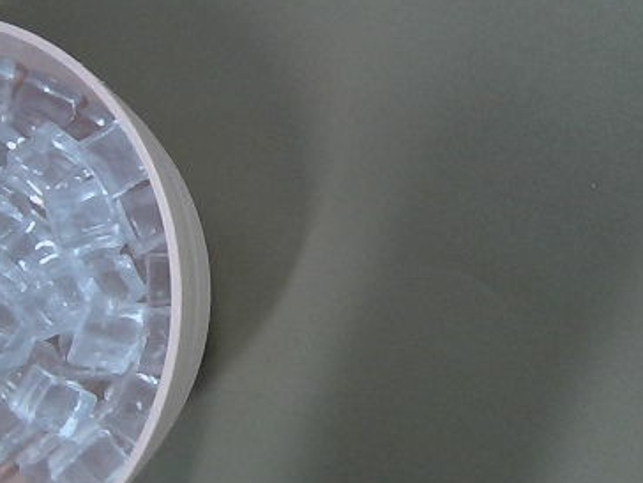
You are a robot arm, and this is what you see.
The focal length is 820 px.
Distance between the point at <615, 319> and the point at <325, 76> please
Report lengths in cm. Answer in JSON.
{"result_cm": 15.4}
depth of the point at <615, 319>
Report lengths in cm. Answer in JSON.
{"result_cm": 31.2}
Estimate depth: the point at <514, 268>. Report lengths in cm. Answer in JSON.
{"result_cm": 32.3}
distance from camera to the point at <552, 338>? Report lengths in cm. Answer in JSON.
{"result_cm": 31.8}
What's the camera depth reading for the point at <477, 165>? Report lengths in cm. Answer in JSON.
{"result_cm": 32.9}
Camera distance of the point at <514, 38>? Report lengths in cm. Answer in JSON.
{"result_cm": 32.6}
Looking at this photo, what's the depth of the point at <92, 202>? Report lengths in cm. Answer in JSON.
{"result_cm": 30.8}
